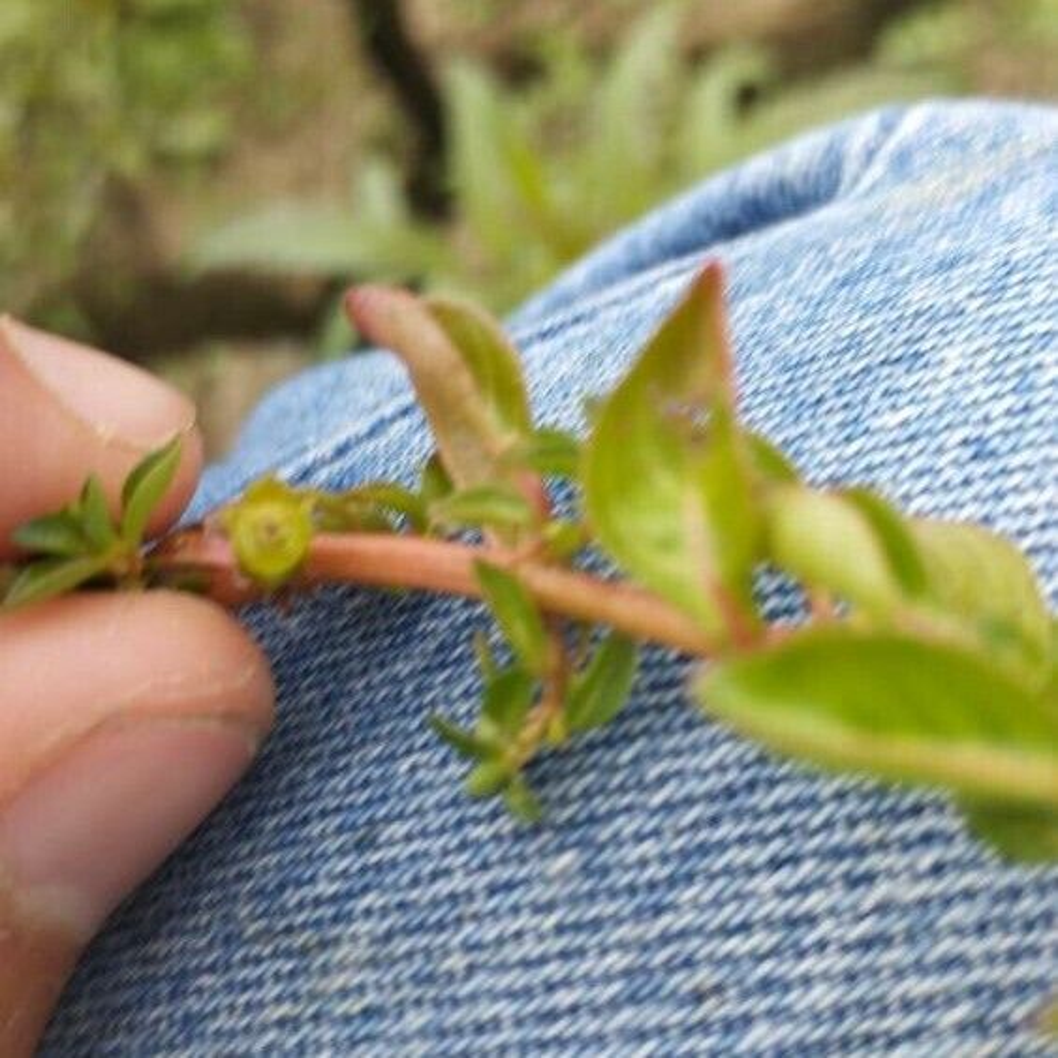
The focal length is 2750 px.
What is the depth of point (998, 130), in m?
0.230
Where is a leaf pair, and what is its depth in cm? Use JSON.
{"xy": [681, 468], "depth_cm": 15.3}
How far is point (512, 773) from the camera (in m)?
0.179
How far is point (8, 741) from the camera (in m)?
0.183
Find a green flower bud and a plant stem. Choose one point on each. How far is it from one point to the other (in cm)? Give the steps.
Green flower bud: at (269, 530), depth ≈ 18.2 cm
Plant stem: at (444, 579), depth ≈ 17.7 cm
Offset across the image ≈ 1.2 cm
Depth offset = 18.2 − 17.7 = 0.5 cm
Straight-line distance = √(offset across the image² + depth offset²) = √(1.2² + 0.5²) = 1.3 cm
